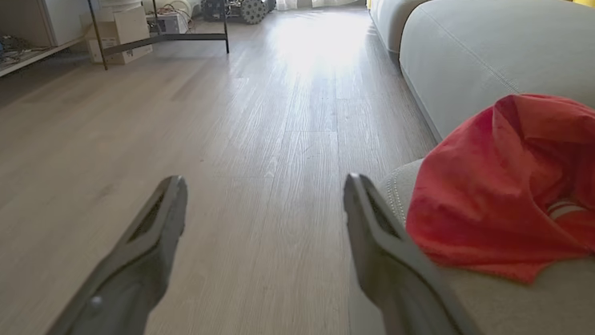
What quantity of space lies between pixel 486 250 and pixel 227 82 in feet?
5.598

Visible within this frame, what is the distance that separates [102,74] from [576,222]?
2.315m

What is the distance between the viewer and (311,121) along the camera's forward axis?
57.10 inches

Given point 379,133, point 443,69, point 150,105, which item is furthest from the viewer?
point 150,105

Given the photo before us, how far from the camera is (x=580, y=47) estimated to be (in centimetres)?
83.2

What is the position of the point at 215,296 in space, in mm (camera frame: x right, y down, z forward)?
(-157, 241, 779)

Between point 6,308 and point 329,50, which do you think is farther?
point 329,50

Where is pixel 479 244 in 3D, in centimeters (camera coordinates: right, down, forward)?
(13.9, 5.8, 33.2)

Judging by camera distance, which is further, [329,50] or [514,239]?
[329,50]

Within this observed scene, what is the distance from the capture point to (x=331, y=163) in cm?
119.5

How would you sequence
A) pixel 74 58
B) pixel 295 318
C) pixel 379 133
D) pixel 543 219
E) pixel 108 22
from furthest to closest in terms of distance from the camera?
pixel 74 58
pixel 108 22
pixel 379 133
pixel 295 318
pixel 543 219

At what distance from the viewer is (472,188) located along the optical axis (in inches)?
13.05

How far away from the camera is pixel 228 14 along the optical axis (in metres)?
3.354

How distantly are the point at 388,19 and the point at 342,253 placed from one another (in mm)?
1346

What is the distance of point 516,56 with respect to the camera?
83.0 cm

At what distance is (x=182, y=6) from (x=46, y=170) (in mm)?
2263

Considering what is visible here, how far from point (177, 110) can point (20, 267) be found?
0.897m

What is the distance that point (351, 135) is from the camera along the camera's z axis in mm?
1342

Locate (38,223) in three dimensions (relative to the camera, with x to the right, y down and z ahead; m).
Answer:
(-0.663, 0.145, 0.992)

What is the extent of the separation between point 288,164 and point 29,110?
129.8 centimetres

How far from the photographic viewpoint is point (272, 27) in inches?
118.80

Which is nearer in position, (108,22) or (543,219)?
(543,219)

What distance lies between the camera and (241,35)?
2810mm
